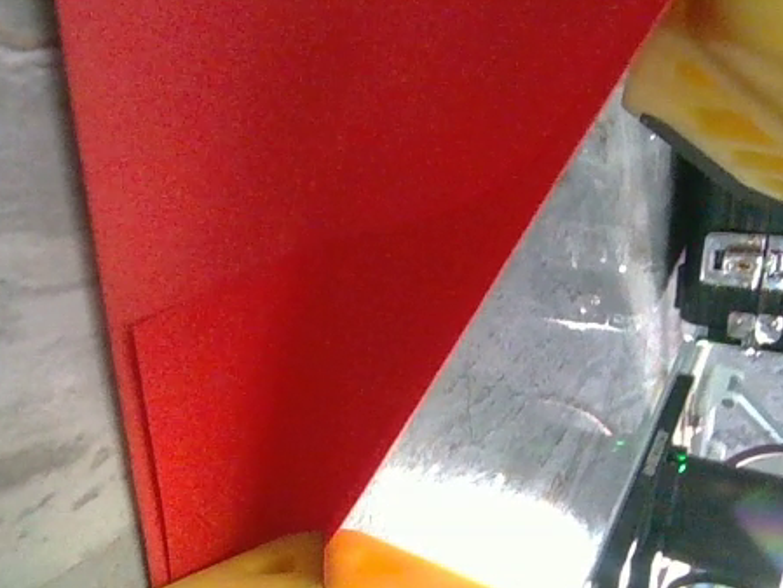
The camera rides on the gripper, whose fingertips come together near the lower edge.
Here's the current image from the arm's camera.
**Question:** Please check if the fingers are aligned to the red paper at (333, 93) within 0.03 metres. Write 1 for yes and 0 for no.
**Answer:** 0

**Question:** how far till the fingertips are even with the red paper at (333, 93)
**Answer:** about 0.3 inches

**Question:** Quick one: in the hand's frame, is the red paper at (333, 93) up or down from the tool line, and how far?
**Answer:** up by 2.4 inches

